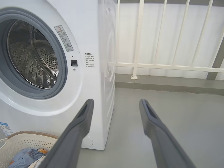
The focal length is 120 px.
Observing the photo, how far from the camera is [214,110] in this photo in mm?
886

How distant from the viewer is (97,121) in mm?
468

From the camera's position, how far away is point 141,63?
4.113 ft

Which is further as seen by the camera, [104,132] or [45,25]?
[104,132]

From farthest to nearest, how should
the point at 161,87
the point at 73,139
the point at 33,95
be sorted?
the point at 161,87, the point at 33,95, the point at 73,139

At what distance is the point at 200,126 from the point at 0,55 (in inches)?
44.50

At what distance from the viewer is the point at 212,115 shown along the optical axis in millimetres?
826

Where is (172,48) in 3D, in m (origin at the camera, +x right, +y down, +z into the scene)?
(0.601, -0.356, 1.144)

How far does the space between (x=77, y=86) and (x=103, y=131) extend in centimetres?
23.3

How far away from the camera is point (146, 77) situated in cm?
134.2

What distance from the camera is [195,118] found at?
0.809 metres

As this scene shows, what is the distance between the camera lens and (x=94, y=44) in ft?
1.089

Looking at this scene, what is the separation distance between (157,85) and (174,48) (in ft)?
1.329

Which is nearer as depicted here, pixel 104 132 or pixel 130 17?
pixel 104 132

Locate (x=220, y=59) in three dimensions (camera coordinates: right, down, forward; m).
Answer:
(1.105, -0.249, 1.135)

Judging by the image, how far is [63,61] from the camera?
388 mm

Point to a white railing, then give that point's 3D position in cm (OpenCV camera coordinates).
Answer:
[174,67], at (61.1, -16.3, 113.8)

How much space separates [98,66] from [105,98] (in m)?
0.163
